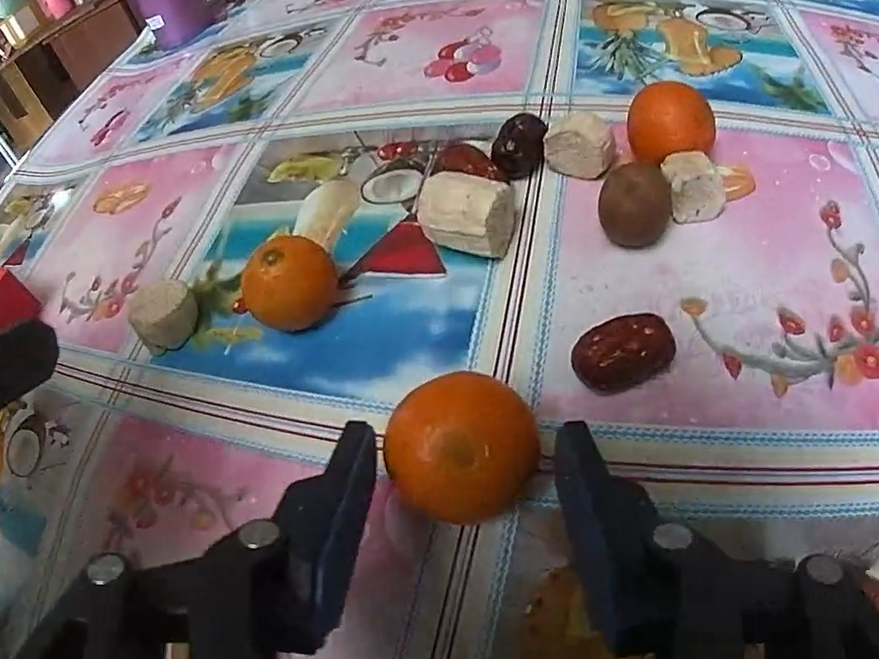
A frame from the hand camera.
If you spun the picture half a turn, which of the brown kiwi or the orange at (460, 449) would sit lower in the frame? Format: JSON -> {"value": "the brown kiwi"}
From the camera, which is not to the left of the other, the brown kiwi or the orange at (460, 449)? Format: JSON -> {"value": "the brown kiwi"}
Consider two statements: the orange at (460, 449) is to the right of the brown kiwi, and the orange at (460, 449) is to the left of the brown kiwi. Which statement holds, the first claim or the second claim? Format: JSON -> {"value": "the second claim"}
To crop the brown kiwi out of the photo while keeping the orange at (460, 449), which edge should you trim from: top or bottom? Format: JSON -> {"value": "top"}
